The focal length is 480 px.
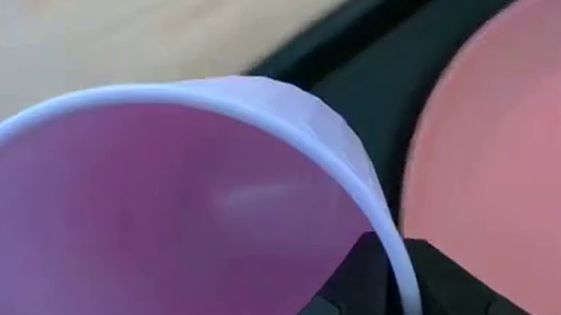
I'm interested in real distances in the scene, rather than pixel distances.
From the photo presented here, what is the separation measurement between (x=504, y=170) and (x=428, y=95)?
5.4 centimetres

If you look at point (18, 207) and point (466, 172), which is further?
point (466, 172)

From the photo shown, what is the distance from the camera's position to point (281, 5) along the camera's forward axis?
227 millimetres

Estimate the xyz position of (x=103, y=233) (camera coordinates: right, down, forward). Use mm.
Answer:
(-47, 21, 135)

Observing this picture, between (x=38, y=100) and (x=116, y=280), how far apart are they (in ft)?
0.387

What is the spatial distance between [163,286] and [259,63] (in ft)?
0.386

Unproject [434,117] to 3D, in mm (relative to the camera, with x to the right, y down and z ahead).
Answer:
(71, -18, 211)

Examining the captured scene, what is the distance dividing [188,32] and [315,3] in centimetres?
6.1

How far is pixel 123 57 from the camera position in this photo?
0.730 ft

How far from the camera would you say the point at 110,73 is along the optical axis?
222 millimetres

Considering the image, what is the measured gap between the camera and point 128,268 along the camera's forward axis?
0.140 metres

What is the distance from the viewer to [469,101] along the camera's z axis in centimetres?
21.7

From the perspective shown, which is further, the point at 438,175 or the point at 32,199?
the point at 438,175

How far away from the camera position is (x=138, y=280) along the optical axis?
0.141 meters

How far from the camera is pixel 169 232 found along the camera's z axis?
6.03 inches

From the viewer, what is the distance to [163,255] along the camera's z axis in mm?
150

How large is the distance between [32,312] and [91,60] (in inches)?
5.30

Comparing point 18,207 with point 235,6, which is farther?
point 235,6

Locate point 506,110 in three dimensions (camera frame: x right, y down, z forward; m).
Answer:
(0.112, -0.024, 0.223)

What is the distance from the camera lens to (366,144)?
226 millimetres

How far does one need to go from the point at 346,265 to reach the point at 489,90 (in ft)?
0.554
